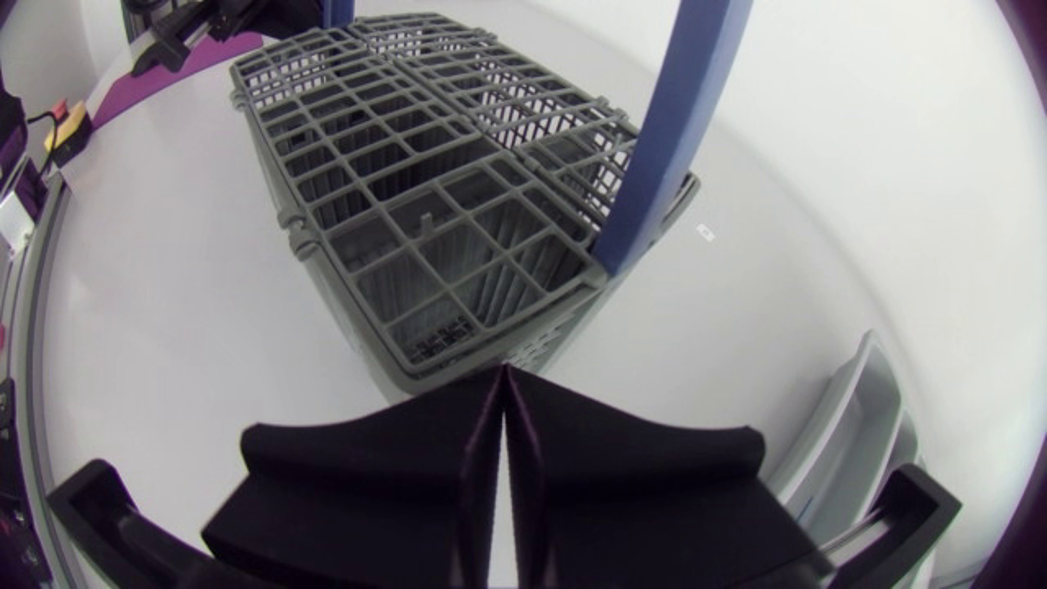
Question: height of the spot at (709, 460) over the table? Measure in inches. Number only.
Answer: 6

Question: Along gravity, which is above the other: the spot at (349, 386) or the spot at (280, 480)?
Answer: spot at (280, 480)

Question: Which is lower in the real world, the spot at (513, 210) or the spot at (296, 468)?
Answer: spot at (513, 210)

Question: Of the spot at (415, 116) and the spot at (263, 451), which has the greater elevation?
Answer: spot at (263, 451)

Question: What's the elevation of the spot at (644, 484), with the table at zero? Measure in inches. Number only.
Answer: 6

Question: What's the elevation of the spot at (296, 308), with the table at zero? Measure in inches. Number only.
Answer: 0

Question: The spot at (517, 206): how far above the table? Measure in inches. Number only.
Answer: 5

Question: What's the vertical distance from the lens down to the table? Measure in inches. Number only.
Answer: 8

